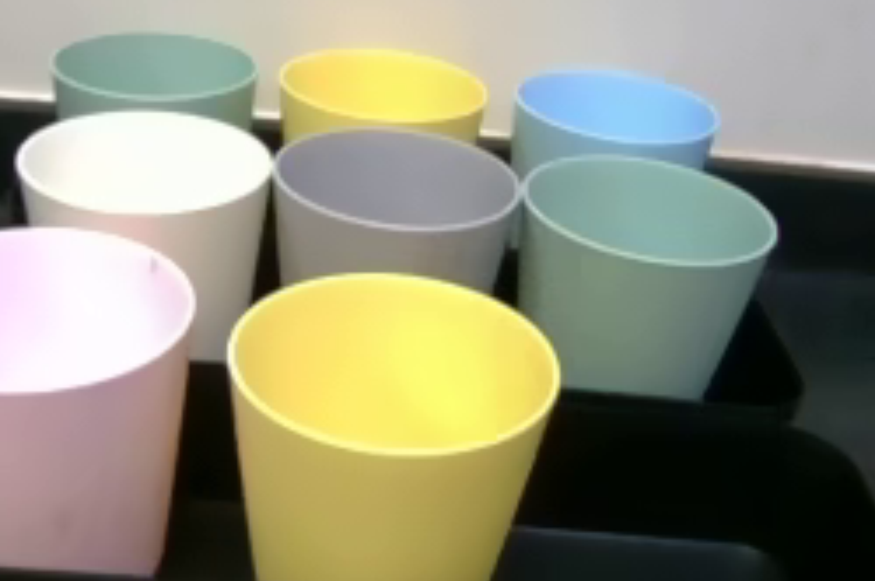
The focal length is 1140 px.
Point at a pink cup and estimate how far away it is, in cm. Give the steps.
Position in the image: (22, 316)
Edges: (11, 563), (33, 228)
Apparent span = sqrt((33 - 11)^2 + (563 - 228)^2) = 336 px
Real span: about 8.5 cm
Depth = focal length * real span / apparent span = 1140 * 8.5 / 336 = 28.8 cm
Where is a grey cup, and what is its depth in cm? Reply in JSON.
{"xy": [379, 229], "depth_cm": 31.9}
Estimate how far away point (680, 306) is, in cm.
31.3
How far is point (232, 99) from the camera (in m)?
0.388
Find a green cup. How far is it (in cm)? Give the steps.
Position in the image: (131, 68)
Edges: (53, 71), (252, 83)
Apparent span = sqrt((252 - 53)^2 + (83 - 71)^2) = 199 px
Real span: about 7.0 cm
Depth = focal length * real span / apparent span = 1140 * 7.0 / 199 = 40.1 cm
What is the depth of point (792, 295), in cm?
47.7
